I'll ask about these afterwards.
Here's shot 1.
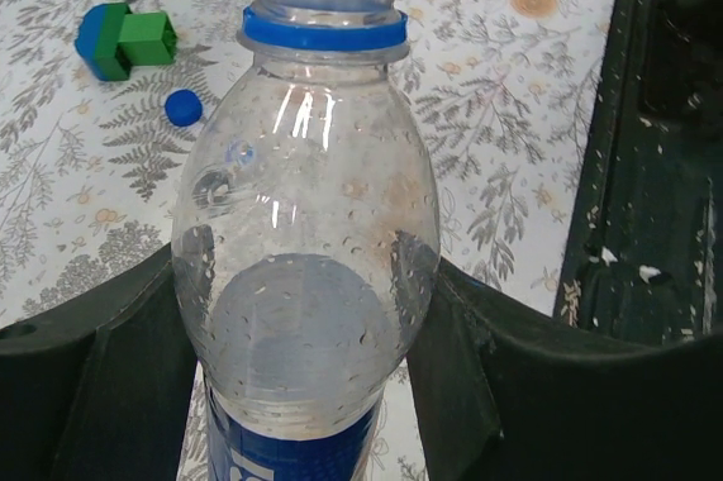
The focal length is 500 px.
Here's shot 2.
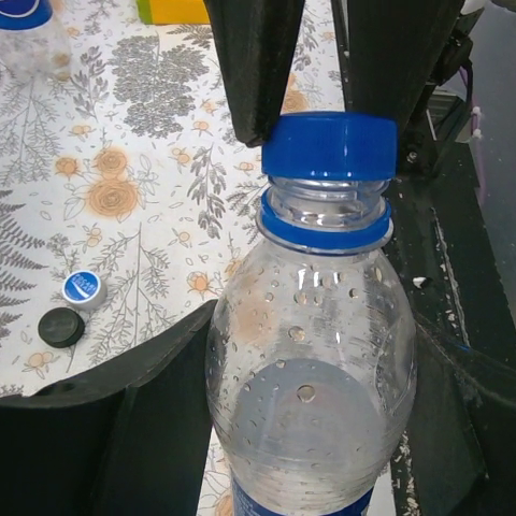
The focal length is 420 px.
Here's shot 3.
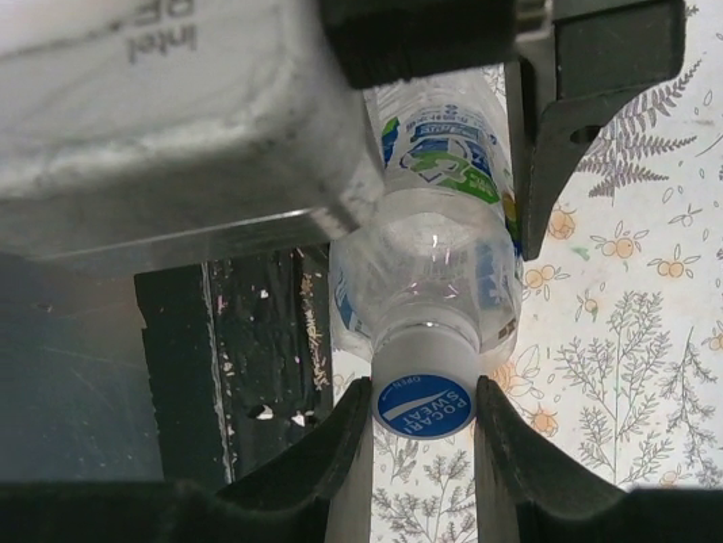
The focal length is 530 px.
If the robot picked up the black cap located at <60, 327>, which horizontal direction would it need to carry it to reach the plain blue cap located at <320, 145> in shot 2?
right
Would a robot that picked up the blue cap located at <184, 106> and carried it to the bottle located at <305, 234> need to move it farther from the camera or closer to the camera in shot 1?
closer
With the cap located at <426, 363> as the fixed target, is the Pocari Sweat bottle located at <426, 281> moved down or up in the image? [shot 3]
down
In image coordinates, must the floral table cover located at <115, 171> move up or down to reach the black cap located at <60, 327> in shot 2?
down
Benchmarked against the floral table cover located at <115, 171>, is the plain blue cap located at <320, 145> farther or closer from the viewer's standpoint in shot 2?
closer
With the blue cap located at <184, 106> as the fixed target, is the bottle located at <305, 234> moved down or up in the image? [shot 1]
up
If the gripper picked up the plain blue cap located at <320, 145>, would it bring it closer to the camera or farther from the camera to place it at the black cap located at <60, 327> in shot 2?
farther
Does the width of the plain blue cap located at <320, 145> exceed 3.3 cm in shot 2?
Nope
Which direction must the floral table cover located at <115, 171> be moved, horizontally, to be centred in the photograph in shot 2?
right
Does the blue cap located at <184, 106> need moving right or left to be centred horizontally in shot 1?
right
